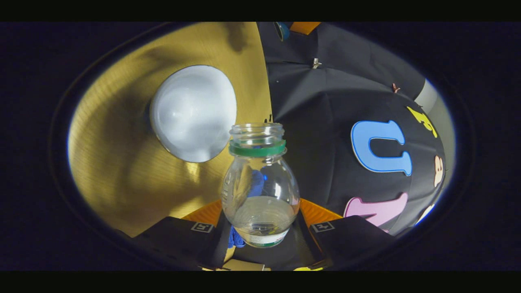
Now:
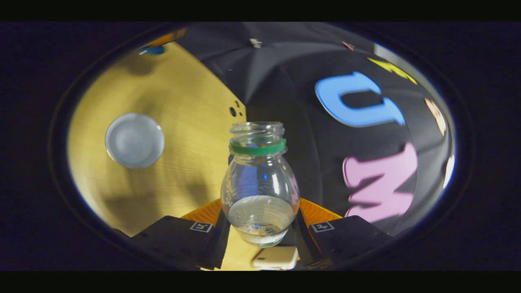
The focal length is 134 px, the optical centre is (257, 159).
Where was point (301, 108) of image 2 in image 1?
[329, 141]
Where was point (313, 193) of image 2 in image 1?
hidden
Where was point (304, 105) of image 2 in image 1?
[333, 139]
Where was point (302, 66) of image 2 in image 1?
[344, 101]
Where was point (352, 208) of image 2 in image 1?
hidden
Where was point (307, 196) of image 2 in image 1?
hidden
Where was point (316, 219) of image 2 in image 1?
on the gripper
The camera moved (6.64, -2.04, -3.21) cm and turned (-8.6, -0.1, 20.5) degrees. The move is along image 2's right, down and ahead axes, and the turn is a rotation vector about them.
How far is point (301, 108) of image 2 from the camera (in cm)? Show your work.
Same point in image 1: (329, 141)
Lens distortion: too large to triangulate
Estimated depth ≈ 56.8 cm
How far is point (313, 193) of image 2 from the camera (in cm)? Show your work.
Same point in image 1: hidden, so can't triangulate
Estimated depth ≈ 45.3 cm
